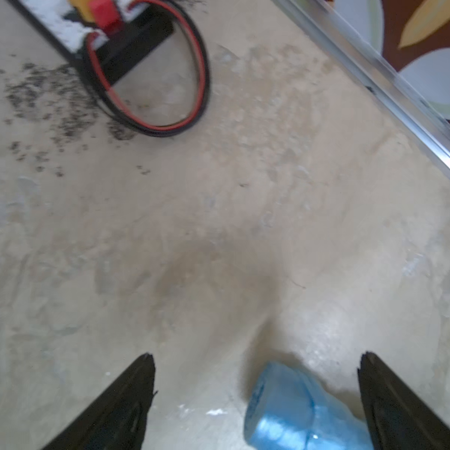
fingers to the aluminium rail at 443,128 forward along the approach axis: 16.4 centimetres
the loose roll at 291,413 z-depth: 12.0 centimetres
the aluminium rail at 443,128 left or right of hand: right
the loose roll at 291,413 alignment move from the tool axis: right: 1.6 centimetres, then down: 4.1 centimetres
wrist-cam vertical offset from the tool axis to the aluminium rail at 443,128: up: 6.0 centimetres
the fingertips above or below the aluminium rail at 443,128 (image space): below
